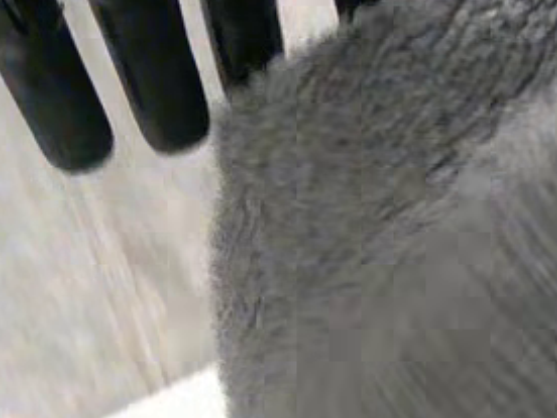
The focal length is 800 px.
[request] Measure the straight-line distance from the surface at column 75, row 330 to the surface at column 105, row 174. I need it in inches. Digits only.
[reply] 4.7
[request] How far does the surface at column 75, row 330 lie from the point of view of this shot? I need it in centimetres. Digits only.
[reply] 60.7
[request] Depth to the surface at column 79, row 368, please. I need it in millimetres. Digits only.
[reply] 606
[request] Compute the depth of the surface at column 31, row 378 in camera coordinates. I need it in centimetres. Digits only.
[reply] 58.7
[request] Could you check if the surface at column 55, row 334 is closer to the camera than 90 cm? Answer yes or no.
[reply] Yes.
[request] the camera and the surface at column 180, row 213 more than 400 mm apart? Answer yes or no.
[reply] Yes.
